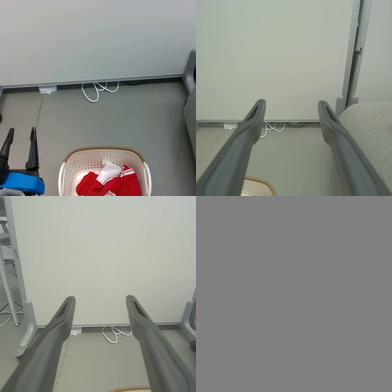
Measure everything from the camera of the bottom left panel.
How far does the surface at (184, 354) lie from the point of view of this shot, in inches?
28.0

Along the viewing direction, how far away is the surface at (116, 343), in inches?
31.4

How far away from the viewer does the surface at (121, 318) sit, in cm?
81.7

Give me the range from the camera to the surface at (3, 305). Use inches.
46.5

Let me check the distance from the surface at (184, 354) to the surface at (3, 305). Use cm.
140.8

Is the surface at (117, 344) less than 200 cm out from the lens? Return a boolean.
True

